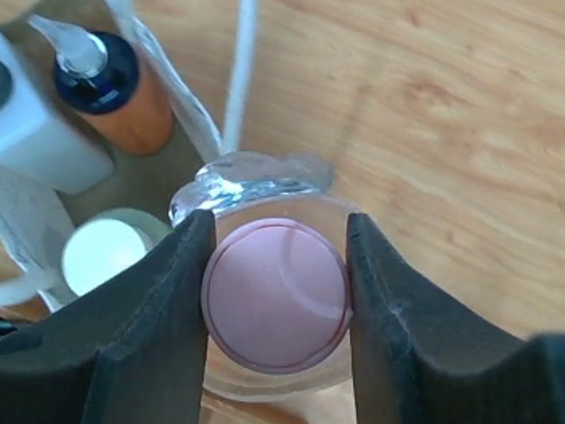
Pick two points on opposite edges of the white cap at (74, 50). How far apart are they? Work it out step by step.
Actual size: about 4.6 cm
Endpoints: (31, 25), (103, 67)
Size in the image = sqrt((103 - 31)^2 + (67 - 25)^2) = 83 px
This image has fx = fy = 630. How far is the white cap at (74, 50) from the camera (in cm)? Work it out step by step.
Depth = focal length * actual size / size in the image = 630 * 4.6 / 83 = 34.9 cm
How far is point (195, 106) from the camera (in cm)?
38.8
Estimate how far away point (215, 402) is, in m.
0.441
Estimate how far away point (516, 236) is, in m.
0.516
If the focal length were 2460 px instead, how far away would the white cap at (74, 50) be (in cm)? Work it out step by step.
Depth = focal length * actual size / size in the image = 2460 * 4.6 / 83 = 136.3 cm
